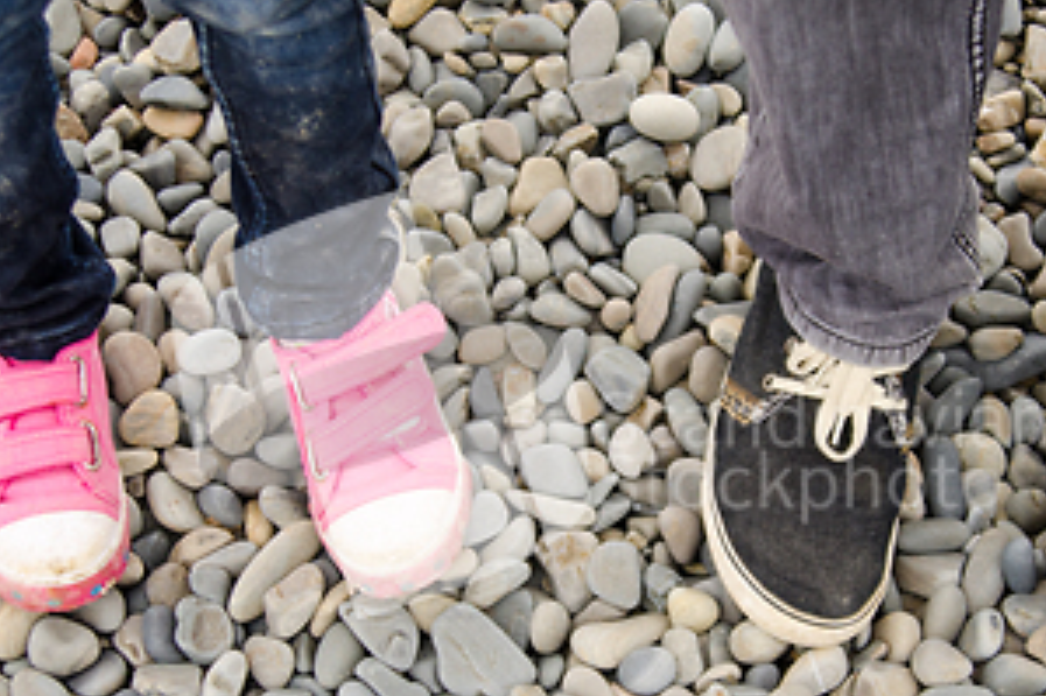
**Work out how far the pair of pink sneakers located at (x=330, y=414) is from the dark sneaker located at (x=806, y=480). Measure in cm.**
23.4 cm

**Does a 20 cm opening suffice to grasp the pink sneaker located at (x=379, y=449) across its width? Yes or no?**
yes

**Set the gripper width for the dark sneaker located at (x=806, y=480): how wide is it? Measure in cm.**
9.7 cm

